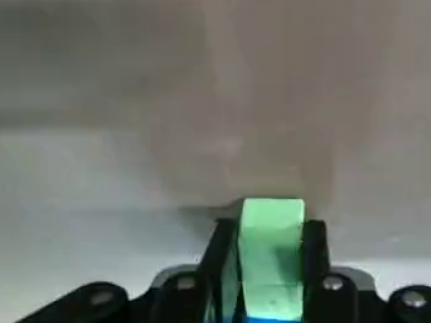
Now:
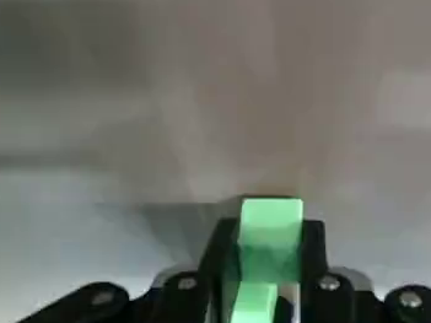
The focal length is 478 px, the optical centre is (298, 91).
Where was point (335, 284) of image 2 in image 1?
on the gripper
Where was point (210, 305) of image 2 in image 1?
on the gripper
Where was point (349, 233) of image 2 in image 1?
[392, 193]
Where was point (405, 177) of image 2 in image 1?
out of view
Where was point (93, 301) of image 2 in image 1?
on the gripper
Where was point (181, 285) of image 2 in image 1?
on the gripper
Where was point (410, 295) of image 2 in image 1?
on the gripper
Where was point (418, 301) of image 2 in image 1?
on the gripper
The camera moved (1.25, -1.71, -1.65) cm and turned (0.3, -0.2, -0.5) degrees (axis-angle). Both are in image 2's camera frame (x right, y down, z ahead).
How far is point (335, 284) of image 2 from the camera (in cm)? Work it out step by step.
Same point in image 1: it moves with the camera, so can't triangulate
Depth ~ 10.7 cm
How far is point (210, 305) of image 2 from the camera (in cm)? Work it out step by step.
Same point in image 1: it moves with the camera, so can't triangulate
Depth ~ 10.8 cm
